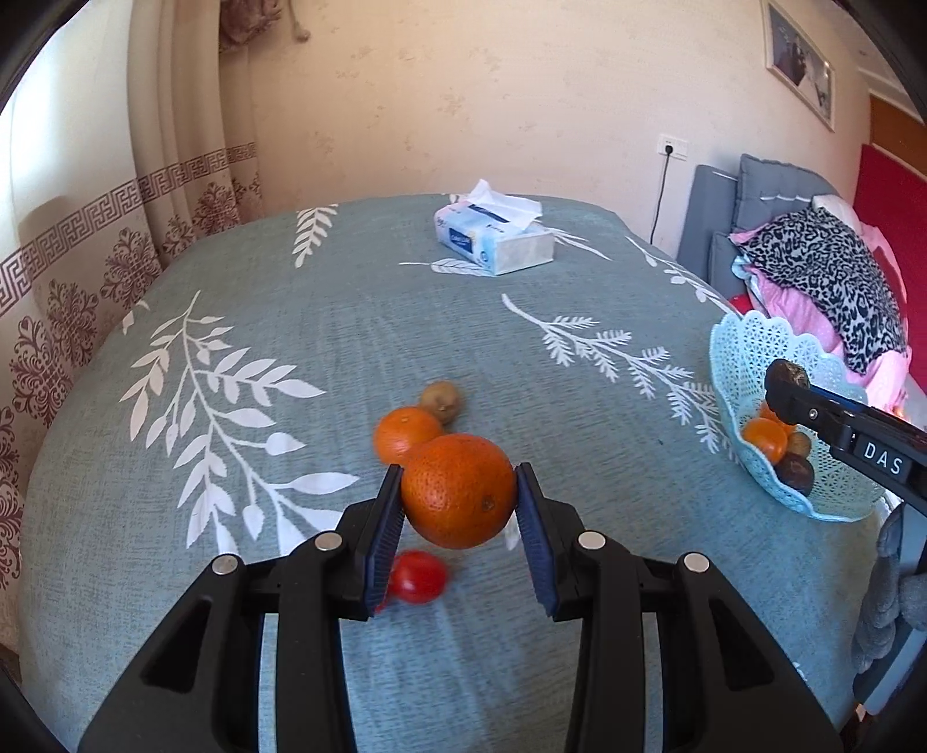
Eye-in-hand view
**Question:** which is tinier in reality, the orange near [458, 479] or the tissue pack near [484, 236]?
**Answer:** The orange.

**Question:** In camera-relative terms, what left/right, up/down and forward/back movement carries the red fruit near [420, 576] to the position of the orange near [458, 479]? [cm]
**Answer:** 1.7 centimetres to the right, 5.9 centimetres up and 4.2 centimetres back.

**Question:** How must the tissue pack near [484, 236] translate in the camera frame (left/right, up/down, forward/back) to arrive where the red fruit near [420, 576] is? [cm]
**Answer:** 4.4 centimetres to the left, 24.0 centimetres down and 21.2 centimetres back.

